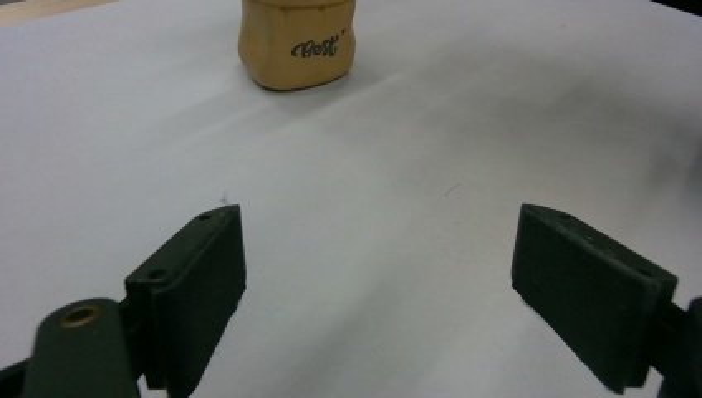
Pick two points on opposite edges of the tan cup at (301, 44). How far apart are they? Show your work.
Actual span ≈ 8.0 cm
Edge pixels: (239, 44), (355, 44)
Apparent span = 355 − 239 = 116 px
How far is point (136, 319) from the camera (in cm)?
6.4
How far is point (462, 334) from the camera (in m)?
0.155
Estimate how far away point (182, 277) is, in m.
0.065
